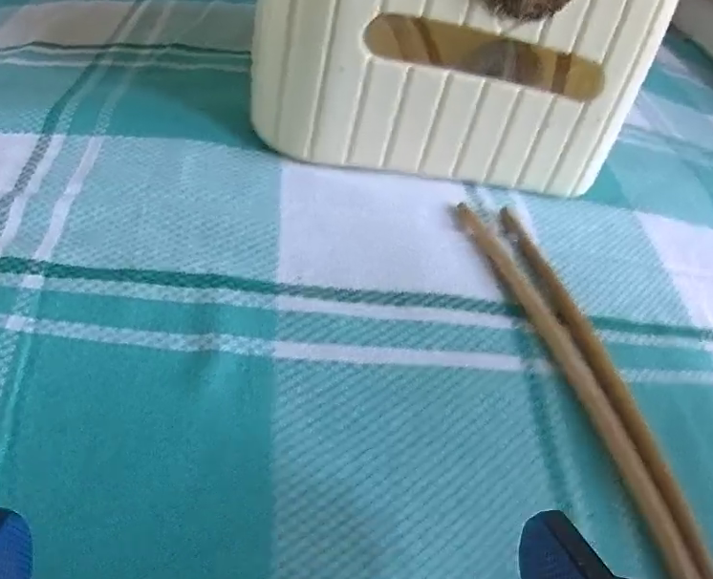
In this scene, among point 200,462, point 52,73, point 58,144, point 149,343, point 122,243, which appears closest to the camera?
point 200,462

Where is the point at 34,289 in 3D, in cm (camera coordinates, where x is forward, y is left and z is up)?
(15.7, 9.5, 0.2)

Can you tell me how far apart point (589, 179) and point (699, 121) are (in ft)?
0.810

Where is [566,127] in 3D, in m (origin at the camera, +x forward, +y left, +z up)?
(0.226, -0.087, 0.067)

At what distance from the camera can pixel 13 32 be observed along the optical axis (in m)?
0.280

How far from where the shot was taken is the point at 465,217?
222mm

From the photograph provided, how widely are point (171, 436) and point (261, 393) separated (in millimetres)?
27

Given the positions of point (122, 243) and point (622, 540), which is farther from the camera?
point (122, 243)

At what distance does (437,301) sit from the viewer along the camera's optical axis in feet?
0.623

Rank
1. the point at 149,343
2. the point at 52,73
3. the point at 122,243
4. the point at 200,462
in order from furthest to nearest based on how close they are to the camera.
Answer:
the point at 52,73
the point at 122,243
the point at 149,343
the point at 200,462

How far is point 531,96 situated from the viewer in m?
0.214

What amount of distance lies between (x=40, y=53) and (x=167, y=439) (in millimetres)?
240

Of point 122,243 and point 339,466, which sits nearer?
point 339,466

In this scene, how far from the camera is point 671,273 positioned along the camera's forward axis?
0.787ft

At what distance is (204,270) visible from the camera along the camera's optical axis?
17.7cm

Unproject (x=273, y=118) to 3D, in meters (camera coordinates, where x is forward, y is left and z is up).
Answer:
(0.221, 0.030, 0.066)

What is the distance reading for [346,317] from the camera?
176 mm

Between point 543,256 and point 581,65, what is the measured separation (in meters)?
0.076

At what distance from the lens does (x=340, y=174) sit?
0.229 m

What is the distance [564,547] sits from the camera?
0.301 feet

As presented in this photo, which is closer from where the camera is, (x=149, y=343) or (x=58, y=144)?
(x=149, y=343)

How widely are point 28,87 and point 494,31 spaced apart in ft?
0.677

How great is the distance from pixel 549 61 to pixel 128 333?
0.176 metres
